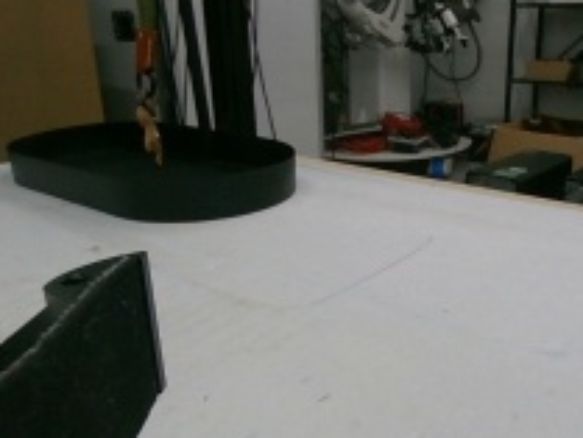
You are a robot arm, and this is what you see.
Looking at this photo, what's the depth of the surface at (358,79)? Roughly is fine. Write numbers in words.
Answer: three hundred eleven centimetres
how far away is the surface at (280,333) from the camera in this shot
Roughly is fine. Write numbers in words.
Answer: twenty-seven centimetres
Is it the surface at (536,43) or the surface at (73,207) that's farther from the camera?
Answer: the surface at (536,43)
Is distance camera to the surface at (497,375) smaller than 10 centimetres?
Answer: no
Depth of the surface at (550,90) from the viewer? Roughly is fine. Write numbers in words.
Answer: three hundred four centimetres
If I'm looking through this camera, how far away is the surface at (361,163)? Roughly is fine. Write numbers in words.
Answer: two hundred ninety-seven centimetres
